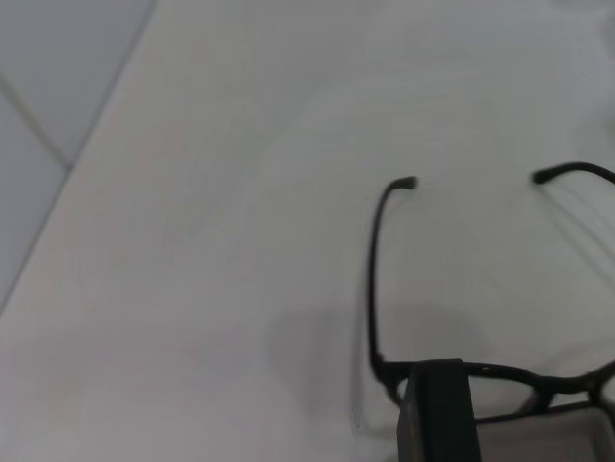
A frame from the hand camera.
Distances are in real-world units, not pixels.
What is the Euclidean distance between point (x=572, y=309) and point (x=611, y=106)?
Answer: 14.0 cm.
point (x=57, y=106) or point (x=306, y=416) nearer to camera
Answer: Point (x=306, y=416).
Looking at this photo, would you say point (x=294, y=129) is nearer to the camera than point (x=580, y=96)? True or false?
Answer: False.
Give me the range from the camera to point (x=572, y=309).
Answer: 28.4 cm.
distance from camera to point (x=611, y=106)?
Answer: 35.4 cm.
Estimate depth: point (x=46, y=395).
Answer: 34.2 cm.
